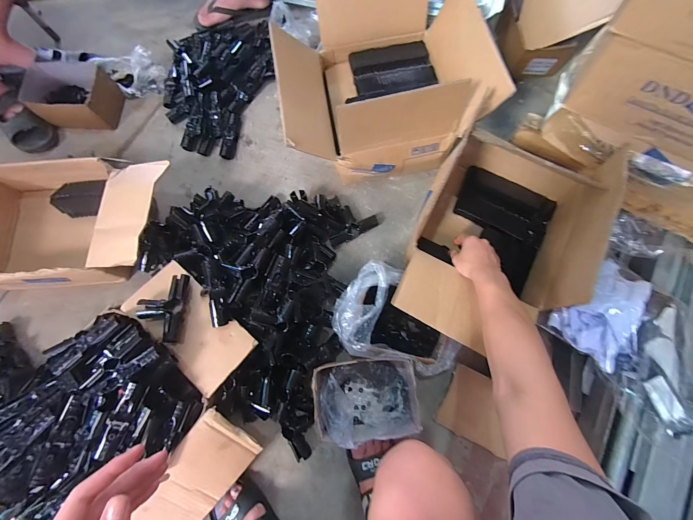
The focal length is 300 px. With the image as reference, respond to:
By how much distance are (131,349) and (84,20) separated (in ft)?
3.696

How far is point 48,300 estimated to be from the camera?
75.3 cm

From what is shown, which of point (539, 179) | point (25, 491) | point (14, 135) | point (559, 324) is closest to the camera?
point (25, 491)

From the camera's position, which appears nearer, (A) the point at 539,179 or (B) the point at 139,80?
(A) the point at 539,179

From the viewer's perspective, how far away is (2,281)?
65.1 cm

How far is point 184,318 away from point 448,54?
0.806 metres

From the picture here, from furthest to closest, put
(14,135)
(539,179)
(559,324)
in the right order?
(14,135) → (539,179) → (559,324)

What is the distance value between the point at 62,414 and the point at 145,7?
1.171 m

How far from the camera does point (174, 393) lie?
0.553m

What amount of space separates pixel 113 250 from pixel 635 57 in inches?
37.04

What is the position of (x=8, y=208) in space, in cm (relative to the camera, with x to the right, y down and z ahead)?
(-86.2, -13.0, 77.2)

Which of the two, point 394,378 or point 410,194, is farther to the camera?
point 410,194

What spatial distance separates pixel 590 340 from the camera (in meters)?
0.603

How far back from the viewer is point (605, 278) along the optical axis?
2.041 ft

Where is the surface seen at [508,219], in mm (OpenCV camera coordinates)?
(404, -99, 755)

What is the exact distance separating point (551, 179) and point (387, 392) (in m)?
0.646

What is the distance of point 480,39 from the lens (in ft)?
2.002

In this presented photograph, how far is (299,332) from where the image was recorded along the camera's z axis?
639mm

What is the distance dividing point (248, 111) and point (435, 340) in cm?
79.4

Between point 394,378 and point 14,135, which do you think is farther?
point 14,135

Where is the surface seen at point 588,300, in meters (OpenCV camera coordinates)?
(0.379, 0.064, 0.475)

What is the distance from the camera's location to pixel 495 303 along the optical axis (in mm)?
472

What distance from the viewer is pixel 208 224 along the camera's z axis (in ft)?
2.343
